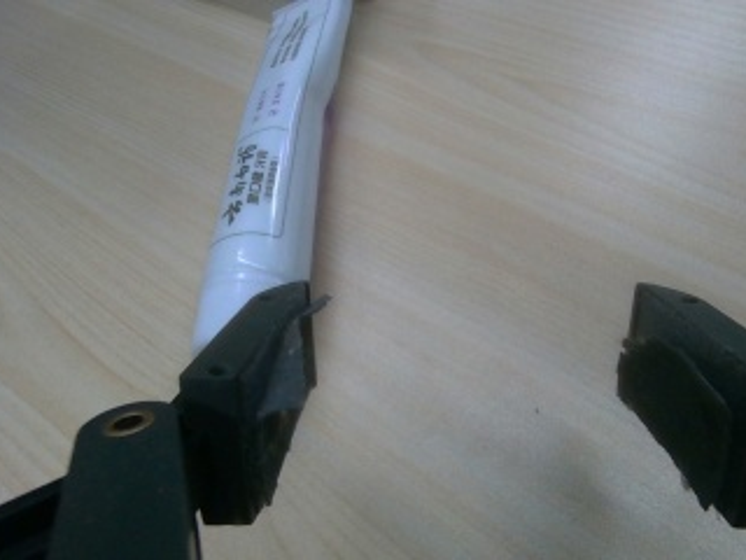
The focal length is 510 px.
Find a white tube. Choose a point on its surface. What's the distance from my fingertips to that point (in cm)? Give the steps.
Where the fingertips would meet: at (463, 309), depth ≈ 11.2 cm
White tube: at (264, 229), depth ≈ 14.4 cm
Ahead = object depth − fingertip depth = 14.4 − 11.2 = 3.2 cm
Right of the fingertips ≈ -5.4 cm
Down from the fingertips ≈ -2.1 cm
Straight-line distance = √(ahead² + right² + down²) = √(3.2² + (-5.4)² + (-2.1)²) = 6.6 cm
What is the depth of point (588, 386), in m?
0.14
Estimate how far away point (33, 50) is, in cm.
25.9
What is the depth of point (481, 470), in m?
0.13
